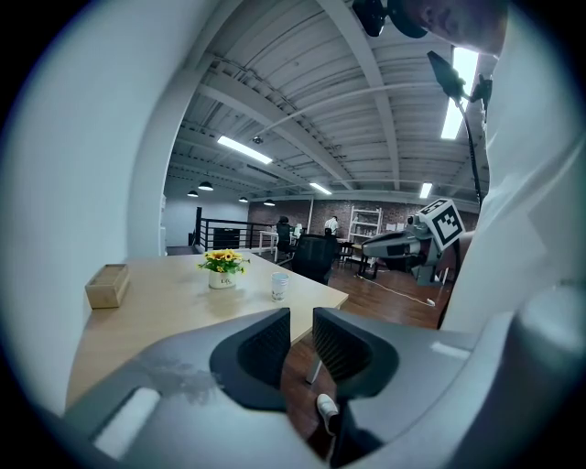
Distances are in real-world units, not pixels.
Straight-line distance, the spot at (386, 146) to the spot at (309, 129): 143 centimetres.
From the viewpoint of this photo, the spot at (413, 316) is 151 centimetres away.
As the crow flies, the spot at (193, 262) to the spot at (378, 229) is 446 centimetres.
